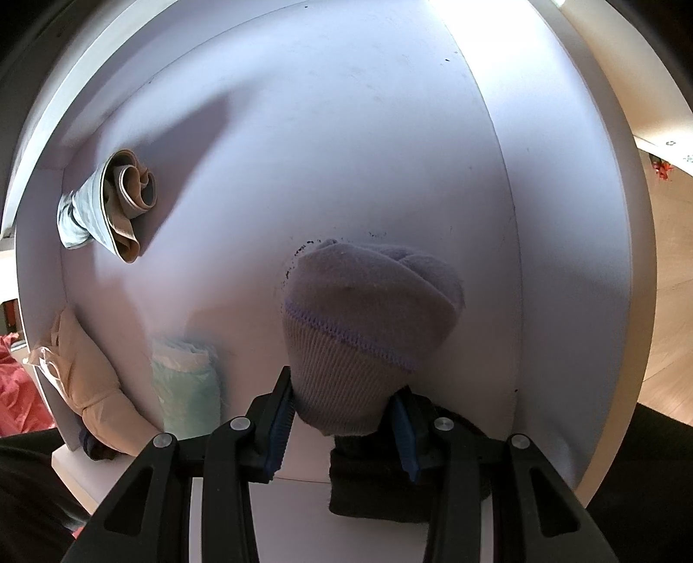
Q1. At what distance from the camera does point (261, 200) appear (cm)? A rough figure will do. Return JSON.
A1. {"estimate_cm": 12}

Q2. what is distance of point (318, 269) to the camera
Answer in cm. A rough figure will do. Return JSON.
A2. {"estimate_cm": 8}

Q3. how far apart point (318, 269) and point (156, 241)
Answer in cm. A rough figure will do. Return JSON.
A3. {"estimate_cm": 12}

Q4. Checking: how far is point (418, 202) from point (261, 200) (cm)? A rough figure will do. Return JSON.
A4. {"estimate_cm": 7}

